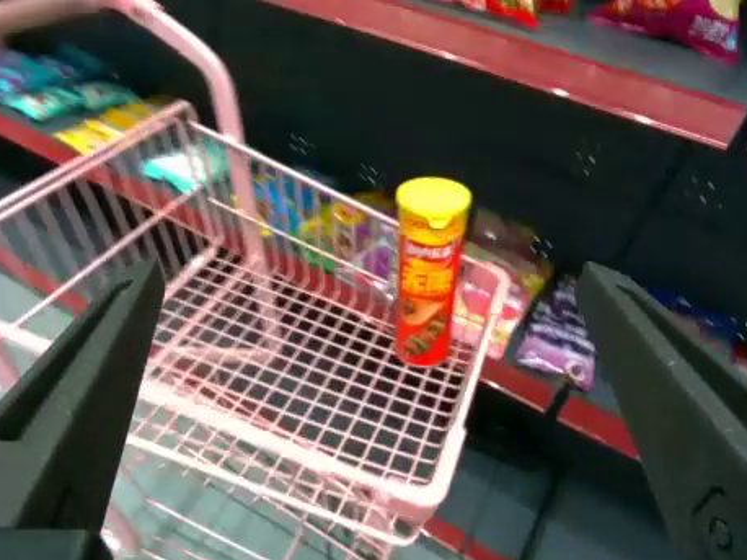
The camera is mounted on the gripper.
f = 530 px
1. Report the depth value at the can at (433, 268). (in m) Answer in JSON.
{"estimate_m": 0.528}
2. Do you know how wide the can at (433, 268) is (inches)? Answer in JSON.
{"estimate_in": 2.4}
